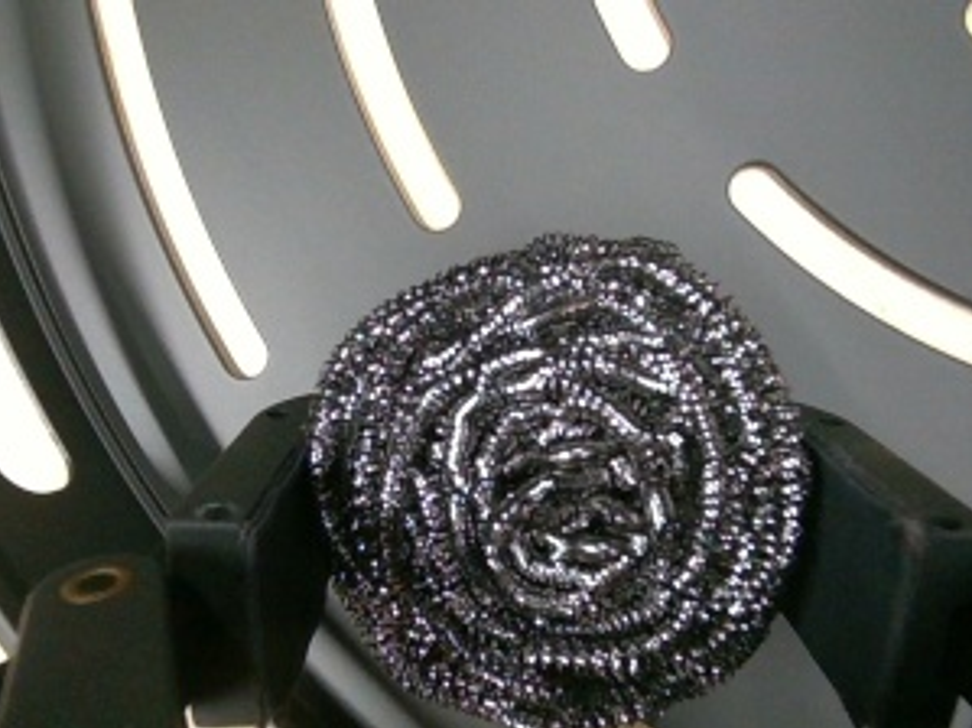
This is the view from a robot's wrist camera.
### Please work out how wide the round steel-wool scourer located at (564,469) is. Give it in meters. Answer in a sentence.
The round steel-wool scourer located at (564,469) is approximately 0.047 m in width.

